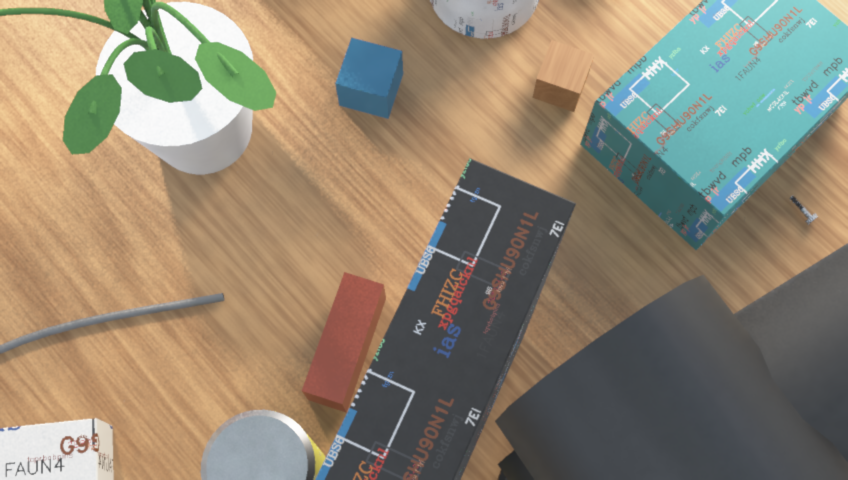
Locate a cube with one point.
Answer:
(369, 78)

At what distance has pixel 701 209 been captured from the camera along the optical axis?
733 millimetres

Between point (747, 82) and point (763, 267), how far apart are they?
0.136 metres

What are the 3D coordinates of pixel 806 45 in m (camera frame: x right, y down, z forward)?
(0.262, -0.133, 0.751)

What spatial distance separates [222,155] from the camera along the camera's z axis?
2.544 feet

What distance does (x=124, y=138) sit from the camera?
818 mm

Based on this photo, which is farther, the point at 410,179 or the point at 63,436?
the point at 410,179

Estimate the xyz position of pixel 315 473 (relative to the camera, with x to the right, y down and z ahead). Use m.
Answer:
(-0.063, 0.135, 0.632)

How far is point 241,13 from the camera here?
0.848 meters

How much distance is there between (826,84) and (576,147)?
0.586ft

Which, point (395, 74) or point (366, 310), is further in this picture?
point (395, 74)

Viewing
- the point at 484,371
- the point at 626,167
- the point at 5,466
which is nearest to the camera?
the point at 484,371

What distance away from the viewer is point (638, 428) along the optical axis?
0.318 metres

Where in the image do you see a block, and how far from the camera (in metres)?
(344,342), 0.731 metres

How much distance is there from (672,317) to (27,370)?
1.857 ft

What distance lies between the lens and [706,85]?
74.2 cm

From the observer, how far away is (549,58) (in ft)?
2.622

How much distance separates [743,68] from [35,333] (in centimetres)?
52.3

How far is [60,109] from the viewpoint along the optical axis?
825mm
